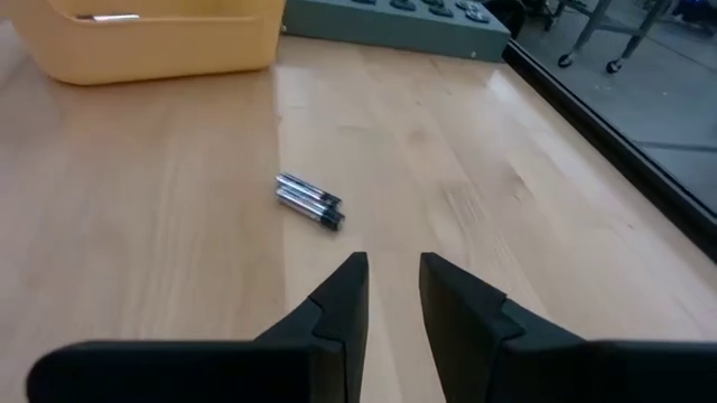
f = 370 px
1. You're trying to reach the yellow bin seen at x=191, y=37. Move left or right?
Left
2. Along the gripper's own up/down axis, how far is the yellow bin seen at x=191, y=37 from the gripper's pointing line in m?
Up 0.077 meters
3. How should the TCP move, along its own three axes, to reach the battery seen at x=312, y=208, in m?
Left 0.039 meters, down 0.024 meters, forward 0.105 meters
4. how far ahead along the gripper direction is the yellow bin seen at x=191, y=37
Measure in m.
0.208 meters
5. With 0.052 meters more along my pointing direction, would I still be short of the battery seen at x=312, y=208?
Yes
